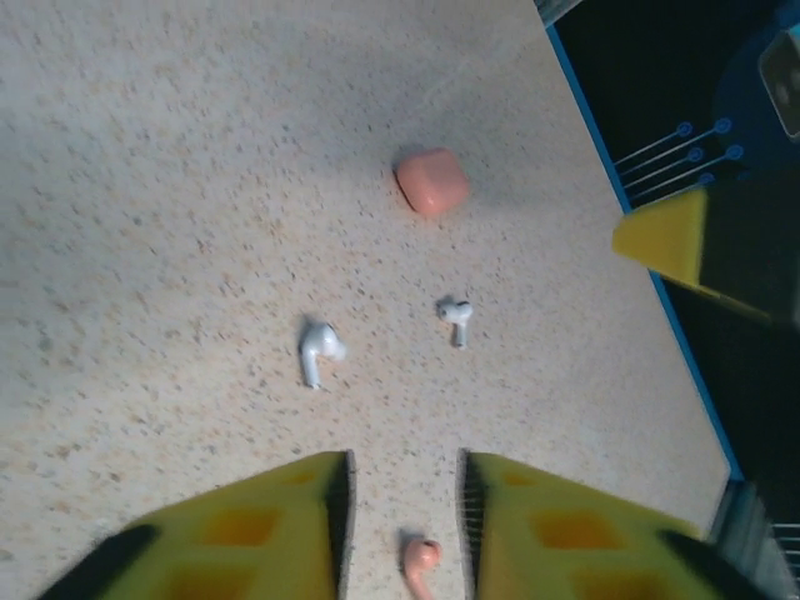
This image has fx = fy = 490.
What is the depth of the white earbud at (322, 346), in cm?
24.5
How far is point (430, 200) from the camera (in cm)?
33.0
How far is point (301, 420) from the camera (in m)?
0.23
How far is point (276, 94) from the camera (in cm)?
28.8
